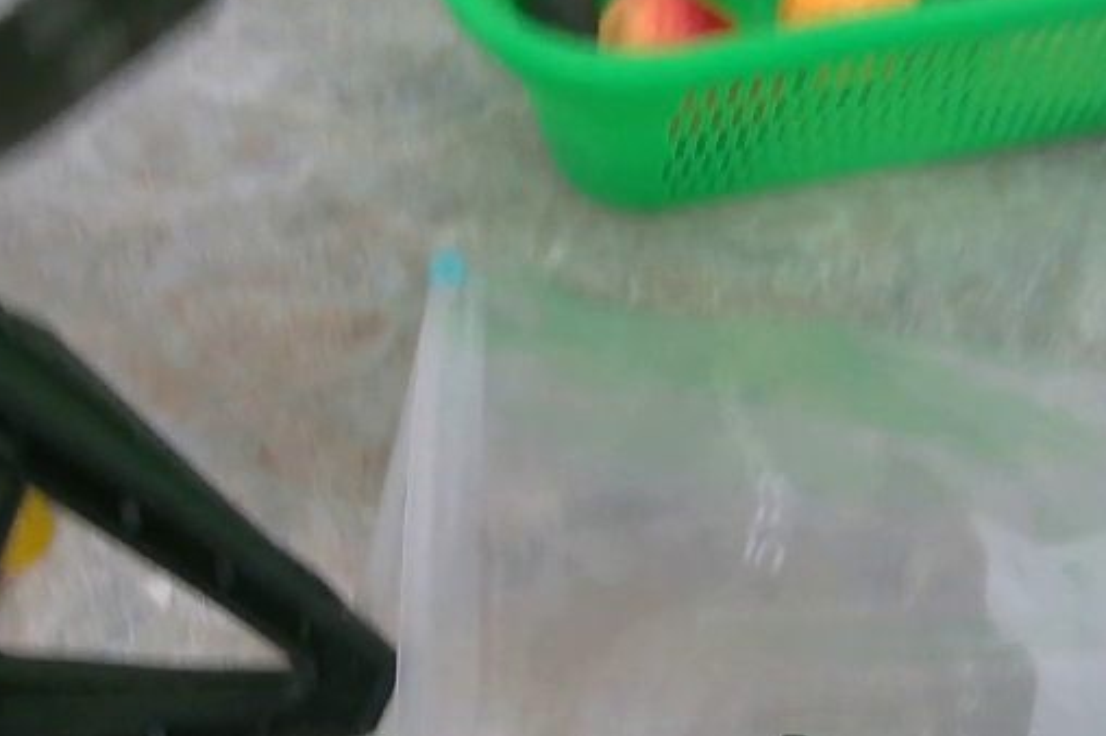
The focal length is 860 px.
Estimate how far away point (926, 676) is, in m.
0.257
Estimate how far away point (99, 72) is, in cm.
11.6
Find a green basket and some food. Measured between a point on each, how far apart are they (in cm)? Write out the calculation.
Green basket: at (1015, 64), depth ≈ 28.2 cm
Food: at (656, 14), depth ≈ 30.3 cm
Offset across the image ≈ 12.1 cm
Depth offset = 30.3 − 28.2 = 2.1 cm
Straight-line distance = √(offset across the image² + depth offset²) = √(12.1² + 2.1²) = 12.3 cm
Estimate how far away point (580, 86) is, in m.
0.244
